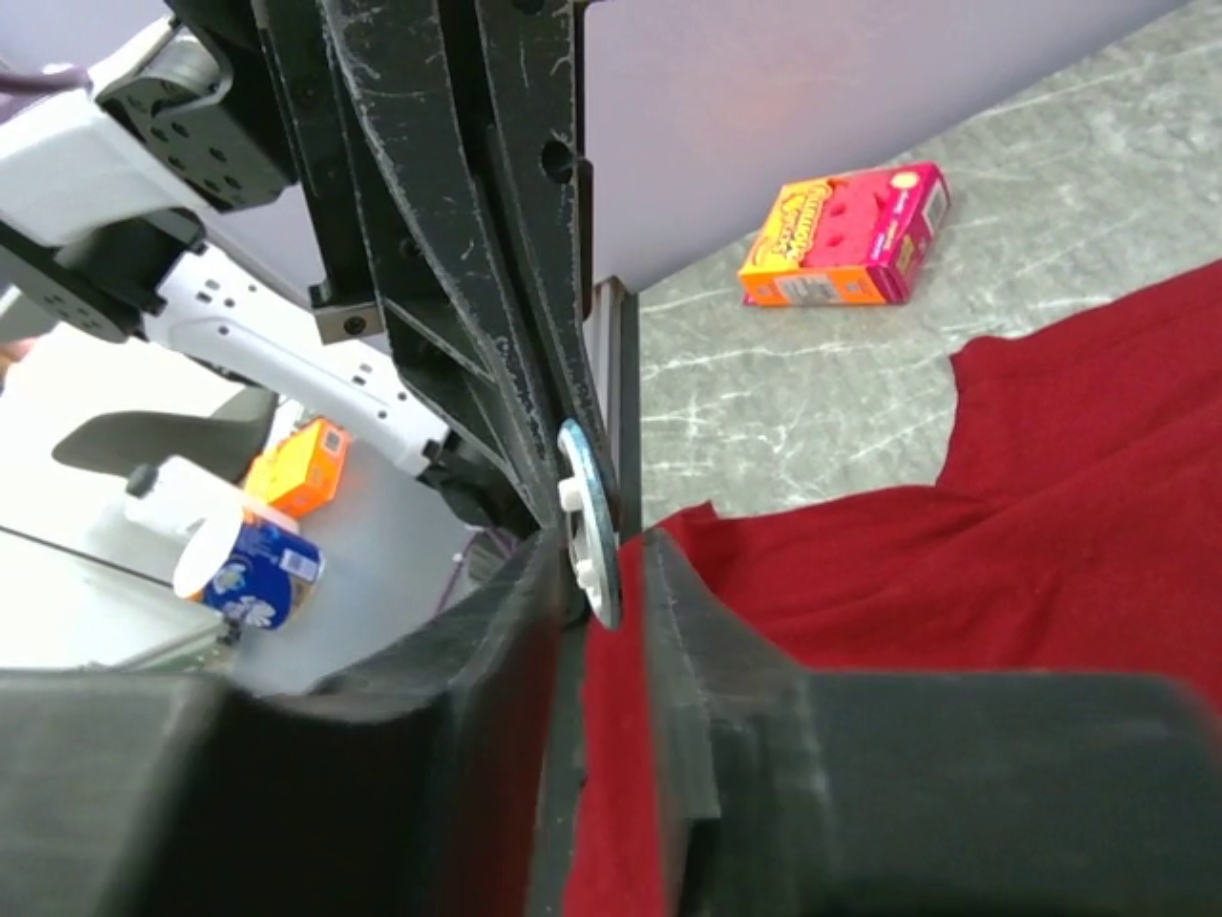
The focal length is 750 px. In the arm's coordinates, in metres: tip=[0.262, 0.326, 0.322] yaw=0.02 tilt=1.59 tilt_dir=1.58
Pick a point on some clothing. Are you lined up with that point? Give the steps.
Clothing: pixel (1062, 543)
Going straight down, the gripper lands at: (976, 860)
Offset right in the image ≈ 0.086 m
Offset up in the image ≈ 0.136 m
Image right, in the arm's axes = (cos(yaw), sin(yaw)) = (cos(0.02), sin(0.02)) = (1.000, 0.020)
Image up, in the arm's axes = (-sin(yaw), cos(yaw)) = (-0.020, 1.000)
Move = offset right × image right + offset up × image up = 0.086 × (1.000, 0.020) + 0.136 × (-0.020, 1.000) = (0.083, 0.138) m
New position = tip + move = (0.262, 0.326) + (0.083, 0.138) = (0.345, 0.464) m
Length of the move = √(0.083² + 0.138²) = 0.161 m
Lined up (within 0.02 m)? 0.161 ≥ 0.02, so no
